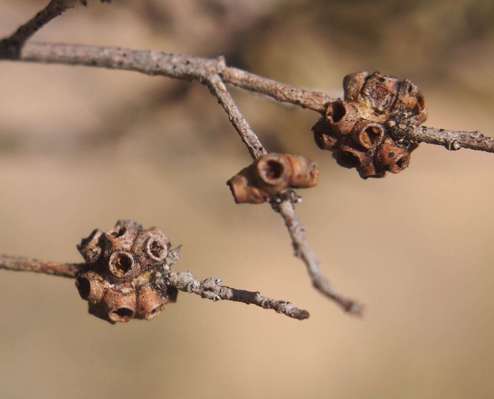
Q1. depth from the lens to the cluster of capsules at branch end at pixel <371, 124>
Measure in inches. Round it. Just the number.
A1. 2

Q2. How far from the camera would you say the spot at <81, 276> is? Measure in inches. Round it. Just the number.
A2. 2

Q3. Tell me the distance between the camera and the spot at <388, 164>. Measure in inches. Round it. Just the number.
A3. 2

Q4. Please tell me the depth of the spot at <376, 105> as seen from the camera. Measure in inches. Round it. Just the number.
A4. 2

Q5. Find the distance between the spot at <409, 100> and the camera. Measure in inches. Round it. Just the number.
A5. 2

